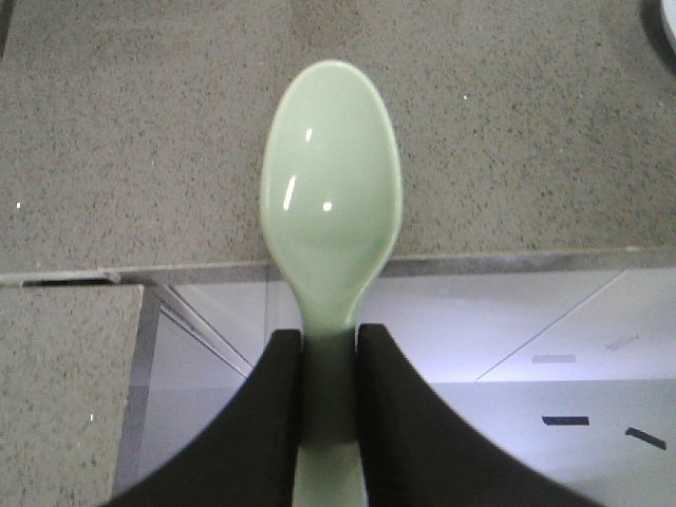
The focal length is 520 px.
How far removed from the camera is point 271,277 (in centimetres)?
42.2

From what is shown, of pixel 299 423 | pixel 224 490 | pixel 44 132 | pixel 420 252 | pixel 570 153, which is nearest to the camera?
pixel 224 490

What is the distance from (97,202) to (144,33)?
182 mm

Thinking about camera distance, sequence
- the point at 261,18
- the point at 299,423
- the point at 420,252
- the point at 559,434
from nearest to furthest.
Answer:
1. the point at 299,423
2. the point at 420,252
3. the point at 261,18
4. the point at 559,434

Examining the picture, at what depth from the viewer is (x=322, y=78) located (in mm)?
138

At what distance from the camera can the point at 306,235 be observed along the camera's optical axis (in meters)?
0.12

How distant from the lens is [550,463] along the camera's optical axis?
1.06 metres

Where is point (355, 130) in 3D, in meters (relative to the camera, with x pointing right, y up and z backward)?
(0.007, 0.024, -0.124)

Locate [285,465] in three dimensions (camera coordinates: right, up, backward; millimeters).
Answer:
(-5, -32, -72)

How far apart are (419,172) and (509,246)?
8.9 cm

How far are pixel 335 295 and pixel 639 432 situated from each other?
1230mm

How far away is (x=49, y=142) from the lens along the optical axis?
1.463 ft

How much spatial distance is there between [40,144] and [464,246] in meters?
0.36

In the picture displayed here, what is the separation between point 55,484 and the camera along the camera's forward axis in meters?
0.33

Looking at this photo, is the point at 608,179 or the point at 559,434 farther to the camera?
the point at 559,434

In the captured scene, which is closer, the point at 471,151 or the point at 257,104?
the point at 471,151

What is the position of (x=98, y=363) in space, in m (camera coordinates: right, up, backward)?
(-0.157, -0.093, -0.363)

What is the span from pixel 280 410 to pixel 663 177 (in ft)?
1.38

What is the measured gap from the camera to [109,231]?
406 mm

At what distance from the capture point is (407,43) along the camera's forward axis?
0.47 meters

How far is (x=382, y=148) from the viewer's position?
4.84 inches

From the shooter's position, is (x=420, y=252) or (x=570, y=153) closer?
(x=420, y=252)

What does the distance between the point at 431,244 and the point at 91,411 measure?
0.857ft
